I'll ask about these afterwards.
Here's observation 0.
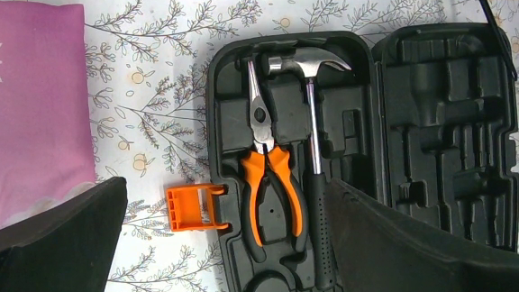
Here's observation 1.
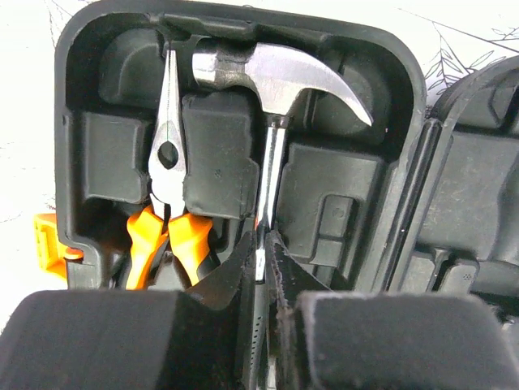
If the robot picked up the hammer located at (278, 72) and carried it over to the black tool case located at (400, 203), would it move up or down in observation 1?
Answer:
down
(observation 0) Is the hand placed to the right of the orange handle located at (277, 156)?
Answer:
no
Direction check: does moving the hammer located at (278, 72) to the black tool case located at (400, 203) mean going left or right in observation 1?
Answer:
right
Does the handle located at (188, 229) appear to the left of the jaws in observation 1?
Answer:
yes
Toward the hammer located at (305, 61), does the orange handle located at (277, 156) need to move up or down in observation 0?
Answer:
up
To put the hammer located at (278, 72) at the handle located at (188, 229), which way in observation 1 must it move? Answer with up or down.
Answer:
down
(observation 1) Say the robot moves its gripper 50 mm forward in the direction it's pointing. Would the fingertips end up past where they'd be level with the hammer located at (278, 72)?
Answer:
yes
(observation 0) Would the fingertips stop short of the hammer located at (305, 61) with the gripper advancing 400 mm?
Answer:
no
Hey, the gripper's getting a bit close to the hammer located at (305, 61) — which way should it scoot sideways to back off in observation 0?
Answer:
left
